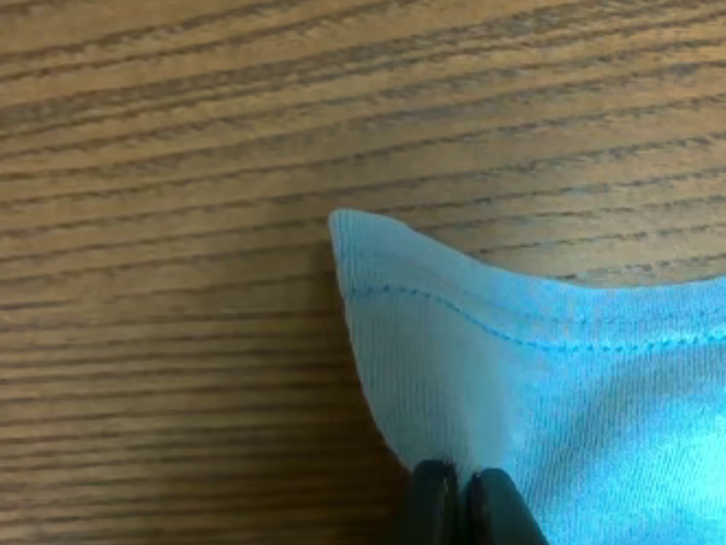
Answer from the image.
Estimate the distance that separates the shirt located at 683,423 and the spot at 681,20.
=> 3.3in
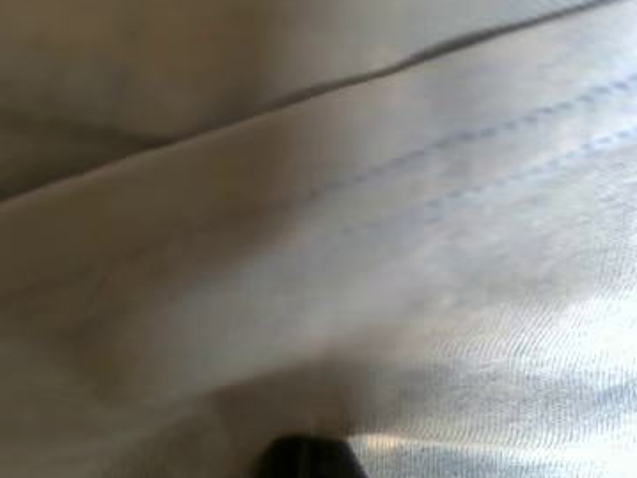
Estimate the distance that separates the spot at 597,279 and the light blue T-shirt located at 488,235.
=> 0.7in
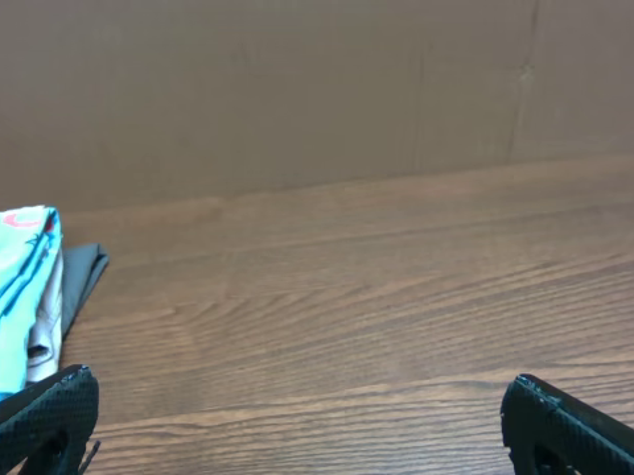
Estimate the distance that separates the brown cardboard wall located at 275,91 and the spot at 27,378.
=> 16.2in
